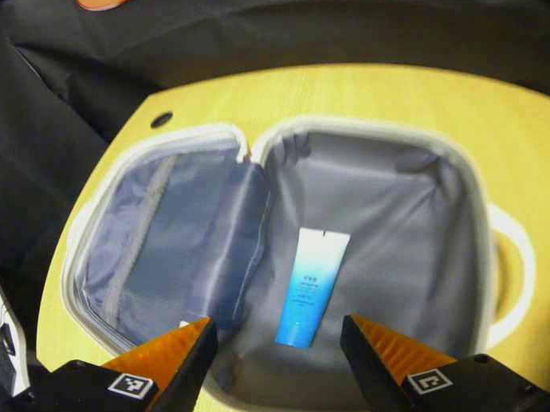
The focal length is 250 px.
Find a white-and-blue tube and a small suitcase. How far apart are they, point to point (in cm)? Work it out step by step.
White-and-blue tube: at (311, 286), depth ~ 21.0 cm
Small suitcase: at (458, 190), depth ~ 19.4 cm
Offset across the image ~ 16.9 cm
Depth offset = 21.0 - 19.4 = 1.6 cm
Total distance = sqrt(offset across the image**2 + depth offset**2) = sqrt(16.9**2 + 1.6**2) = 17.0 cm
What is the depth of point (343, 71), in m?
0.387
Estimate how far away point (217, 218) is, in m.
0.197
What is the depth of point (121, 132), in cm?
45.5
